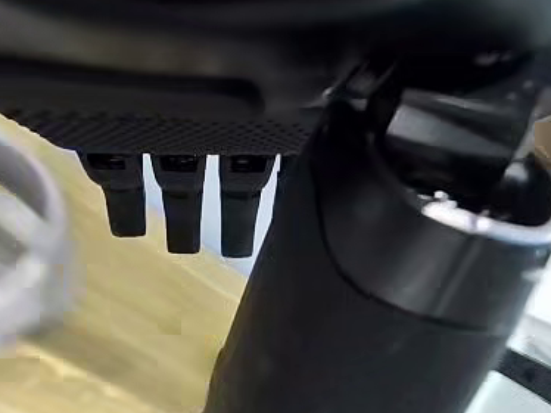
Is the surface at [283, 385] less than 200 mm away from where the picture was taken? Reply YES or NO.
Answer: YES
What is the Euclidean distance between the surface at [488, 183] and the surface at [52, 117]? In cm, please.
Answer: around 6.3 cm
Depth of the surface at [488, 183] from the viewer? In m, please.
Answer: around 0.058 m
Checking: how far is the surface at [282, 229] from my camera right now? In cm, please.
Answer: around 6.2 cm
